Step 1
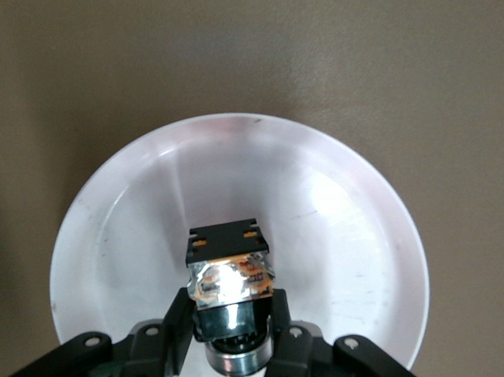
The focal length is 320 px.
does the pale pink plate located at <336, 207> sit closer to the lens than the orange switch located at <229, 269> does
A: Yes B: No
B: No
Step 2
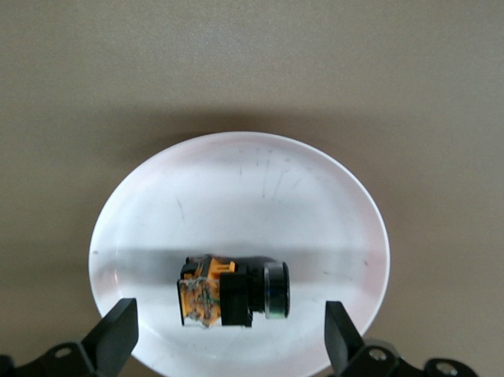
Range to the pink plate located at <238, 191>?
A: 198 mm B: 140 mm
A: 198 mm
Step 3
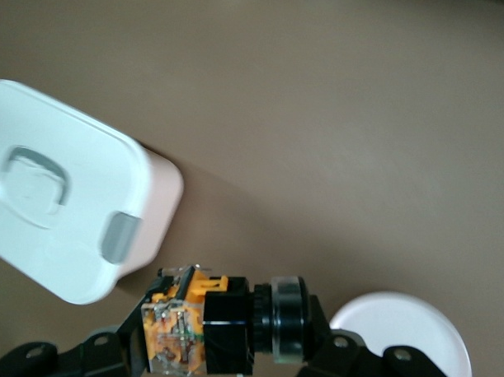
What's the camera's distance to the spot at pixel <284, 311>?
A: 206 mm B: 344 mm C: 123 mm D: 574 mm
C: 123 mm
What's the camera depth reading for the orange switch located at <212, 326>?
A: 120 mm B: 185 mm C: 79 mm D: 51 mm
A: 120 mm
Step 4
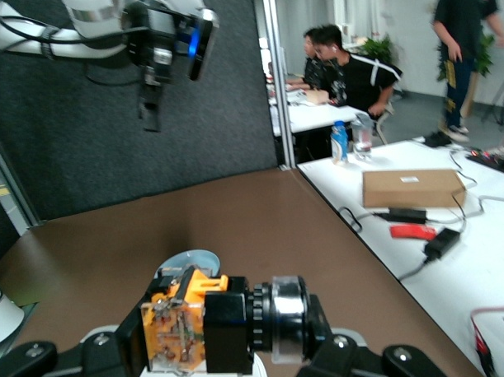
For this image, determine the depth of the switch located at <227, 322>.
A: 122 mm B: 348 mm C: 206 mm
A: 122 mm
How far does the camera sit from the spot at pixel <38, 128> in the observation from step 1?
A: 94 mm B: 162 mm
B: 162 mm
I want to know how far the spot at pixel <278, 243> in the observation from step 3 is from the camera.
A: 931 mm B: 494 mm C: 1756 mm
B: 494 mm
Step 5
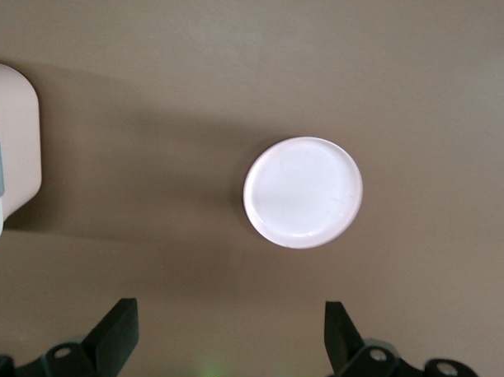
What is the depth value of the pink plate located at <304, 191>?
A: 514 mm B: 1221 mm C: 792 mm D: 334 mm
A: 514 mm
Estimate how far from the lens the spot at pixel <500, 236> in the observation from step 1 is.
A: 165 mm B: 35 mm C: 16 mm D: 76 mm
A: 165 mm
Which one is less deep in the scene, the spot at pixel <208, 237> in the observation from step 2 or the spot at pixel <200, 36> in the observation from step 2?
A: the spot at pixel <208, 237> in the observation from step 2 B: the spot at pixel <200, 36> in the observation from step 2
B: the spot at pixel <200, 36> in the observation from step 2
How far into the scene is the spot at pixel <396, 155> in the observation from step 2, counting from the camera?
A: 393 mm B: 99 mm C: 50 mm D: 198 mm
D: 198 mm
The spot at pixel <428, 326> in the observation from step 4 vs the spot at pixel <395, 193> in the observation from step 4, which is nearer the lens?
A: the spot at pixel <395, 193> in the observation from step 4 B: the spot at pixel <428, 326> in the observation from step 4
B: the spot at pixel <428, 326> in the observation from step 4
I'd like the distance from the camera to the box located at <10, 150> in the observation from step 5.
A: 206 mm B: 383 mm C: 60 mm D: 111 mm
B: 383 mm
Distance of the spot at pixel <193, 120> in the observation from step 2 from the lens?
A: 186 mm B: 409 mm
A: 186 mm
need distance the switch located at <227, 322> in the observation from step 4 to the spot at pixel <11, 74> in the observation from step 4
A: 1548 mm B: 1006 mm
A: 1548 mm
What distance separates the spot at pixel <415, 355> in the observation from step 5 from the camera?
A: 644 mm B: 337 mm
A: 644 mm
